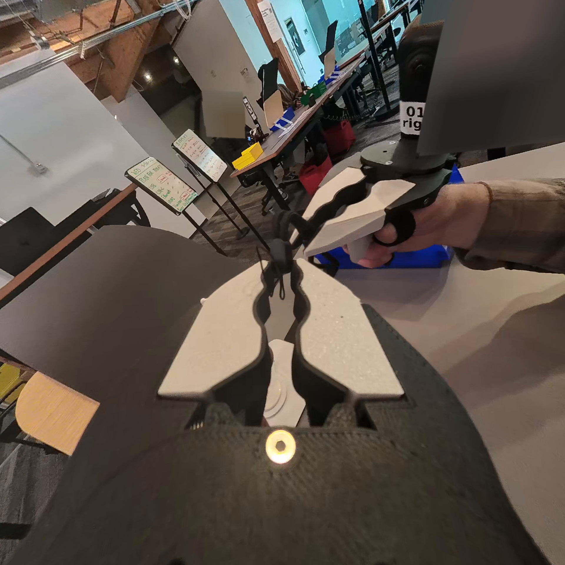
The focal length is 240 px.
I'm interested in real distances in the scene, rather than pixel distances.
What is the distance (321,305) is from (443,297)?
415 millimetres

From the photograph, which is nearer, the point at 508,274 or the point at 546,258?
the point at 546,258

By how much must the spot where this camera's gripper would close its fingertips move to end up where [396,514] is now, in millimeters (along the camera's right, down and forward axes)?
(19, 50, -102)

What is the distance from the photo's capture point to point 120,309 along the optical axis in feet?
1.25

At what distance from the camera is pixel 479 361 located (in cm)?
32.6

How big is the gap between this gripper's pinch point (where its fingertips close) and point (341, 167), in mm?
137

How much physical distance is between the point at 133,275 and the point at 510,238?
1.740 feet

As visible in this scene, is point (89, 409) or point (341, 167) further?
point (89, 409)

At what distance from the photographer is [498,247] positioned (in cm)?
26.0

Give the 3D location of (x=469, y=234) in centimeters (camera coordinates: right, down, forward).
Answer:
(20.3, -5.2, 25.7)

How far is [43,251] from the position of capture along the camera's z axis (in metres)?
1.30

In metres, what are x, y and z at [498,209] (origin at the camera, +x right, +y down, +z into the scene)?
(0.220, -0.075, 0.242)

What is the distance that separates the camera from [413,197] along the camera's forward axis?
0.567ft

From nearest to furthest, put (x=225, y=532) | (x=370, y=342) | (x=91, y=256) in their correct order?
(x=225, y=532) → (x=370, y=342) → (x=91, y=256)

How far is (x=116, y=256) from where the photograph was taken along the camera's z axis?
0.45m

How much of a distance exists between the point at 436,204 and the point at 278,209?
3087mm

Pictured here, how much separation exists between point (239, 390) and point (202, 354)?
1.6 cm

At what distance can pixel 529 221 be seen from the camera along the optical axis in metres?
0.24

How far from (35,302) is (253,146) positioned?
238.0cm

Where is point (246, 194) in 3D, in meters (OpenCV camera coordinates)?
(-0.722, -1.751, 4.709)

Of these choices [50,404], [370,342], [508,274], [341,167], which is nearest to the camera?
[370,342]

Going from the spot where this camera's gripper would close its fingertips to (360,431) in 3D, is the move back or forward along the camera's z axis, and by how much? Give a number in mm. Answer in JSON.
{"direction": "back", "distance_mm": 91}

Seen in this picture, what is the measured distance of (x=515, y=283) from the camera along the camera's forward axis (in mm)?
365

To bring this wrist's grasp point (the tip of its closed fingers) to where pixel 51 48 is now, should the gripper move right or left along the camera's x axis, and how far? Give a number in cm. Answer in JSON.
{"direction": "left", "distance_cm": 311.7}

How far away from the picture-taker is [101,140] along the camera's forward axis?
11.978 feet

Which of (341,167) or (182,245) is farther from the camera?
(182,245)

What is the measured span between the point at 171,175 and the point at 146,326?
4.389 feet
